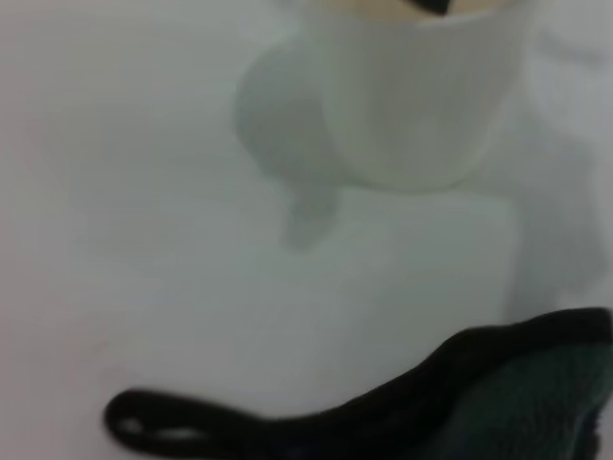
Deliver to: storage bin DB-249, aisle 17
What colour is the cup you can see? The cup is white.
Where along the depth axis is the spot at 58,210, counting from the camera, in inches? 9.8 in.
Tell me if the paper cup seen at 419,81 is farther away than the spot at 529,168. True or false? False.
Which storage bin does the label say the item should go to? The label says it should go to storage bin DB-249.
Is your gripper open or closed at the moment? I can't tell from this view whether my gripper is open or closed.
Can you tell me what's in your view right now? I see a blurry view of a cup standing on a pale surface, with a dark, curved object along the bottom edge.
